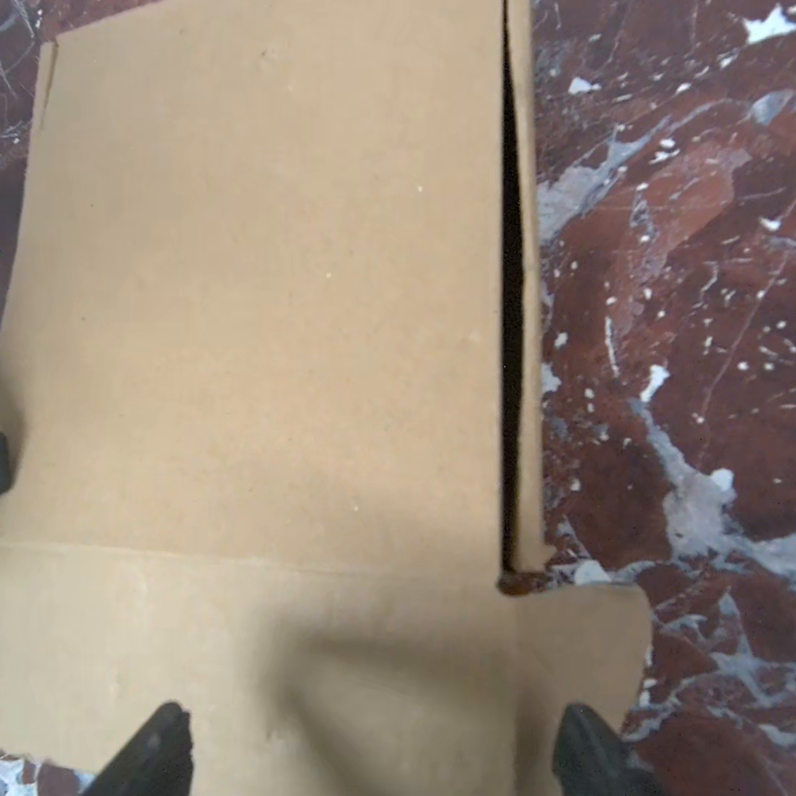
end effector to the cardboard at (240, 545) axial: 0.03 meters
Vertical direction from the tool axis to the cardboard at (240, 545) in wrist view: Up
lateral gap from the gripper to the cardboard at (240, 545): 0.03 meters to the left
